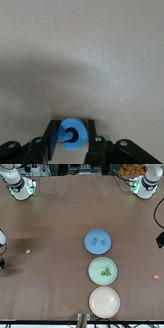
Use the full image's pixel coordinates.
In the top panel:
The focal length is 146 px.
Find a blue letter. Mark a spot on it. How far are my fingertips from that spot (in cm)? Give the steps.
Where the fingertips would meet: at (72, 127), depth ≈ 16.4 cm
Blue letter: at (71, 133), depth ≈ 14.8 cm
Ahead = object depth − fingertip depth = 14.8 − 16.4 = -1.6 cm
Right of the fingertips ≈ 0.1 cm
Down from the fingertips ≈ 0.0 cm
Total distance = √(ahead² + right² + down²) = √((-1.6)² + 0.1² + 0.0²) = 1.6 cm
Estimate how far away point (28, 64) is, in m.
0.151
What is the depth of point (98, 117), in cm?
15.9
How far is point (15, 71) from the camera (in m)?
0.150
